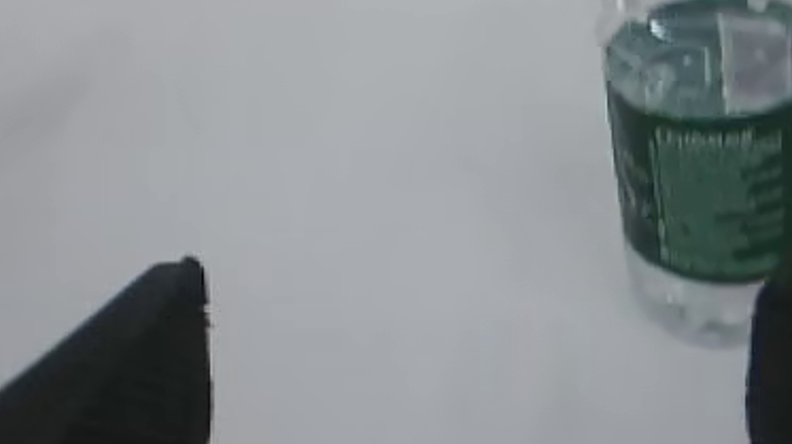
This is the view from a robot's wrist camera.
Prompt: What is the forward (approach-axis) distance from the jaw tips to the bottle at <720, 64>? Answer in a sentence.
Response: The bottle at <720, 64> lies ahead of the gripper tips, along the gripper axis, by 0.134 metres.

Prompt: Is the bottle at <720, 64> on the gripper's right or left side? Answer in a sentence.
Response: Relative to my fingers, the bottle at <720, 64> is on my right.

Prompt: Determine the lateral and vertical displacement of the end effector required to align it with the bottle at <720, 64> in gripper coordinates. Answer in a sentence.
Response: The in-plane displacement from the gripper axis to the bottle at <720, 64> amounts to 0.064 metres to the right and 0.031 metres down.

